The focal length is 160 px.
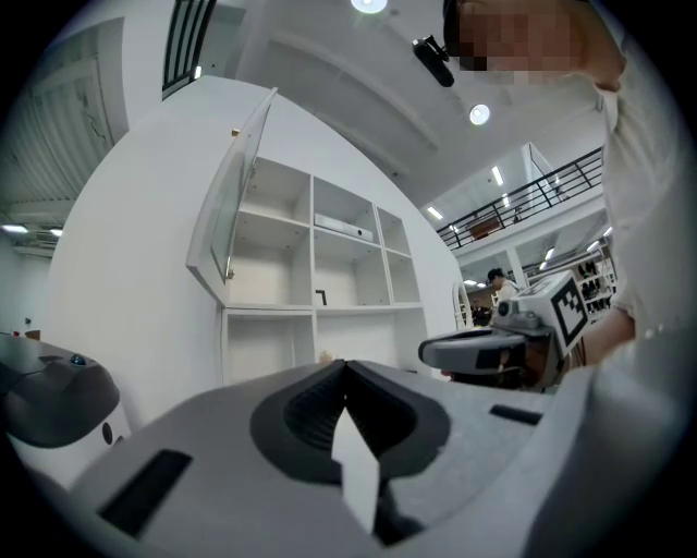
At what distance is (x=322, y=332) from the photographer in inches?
30.43

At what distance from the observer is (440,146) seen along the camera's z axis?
12.505 ft

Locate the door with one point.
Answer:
(235, 201)

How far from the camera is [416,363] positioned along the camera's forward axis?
0.911 m

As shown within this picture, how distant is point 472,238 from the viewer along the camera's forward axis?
4.087 m

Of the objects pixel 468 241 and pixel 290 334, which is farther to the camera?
pixel 468 241

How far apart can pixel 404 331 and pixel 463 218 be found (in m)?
4.909

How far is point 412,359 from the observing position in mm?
937

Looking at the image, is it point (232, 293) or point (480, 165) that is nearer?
point (232, 293)

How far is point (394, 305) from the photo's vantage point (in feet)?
2.546

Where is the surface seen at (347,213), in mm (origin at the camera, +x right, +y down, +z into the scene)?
(5, -425, 1012)

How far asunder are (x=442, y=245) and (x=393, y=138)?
3.905m

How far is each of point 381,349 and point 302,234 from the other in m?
0.789

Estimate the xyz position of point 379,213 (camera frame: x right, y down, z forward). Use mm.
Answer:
(210, -430, 1014)

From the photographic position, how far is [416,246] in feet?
5.435

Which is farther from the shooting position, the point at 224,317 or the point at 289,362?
the point at 289,362

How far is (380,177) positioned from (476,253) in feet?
12.095

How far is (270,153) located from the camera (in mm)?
900
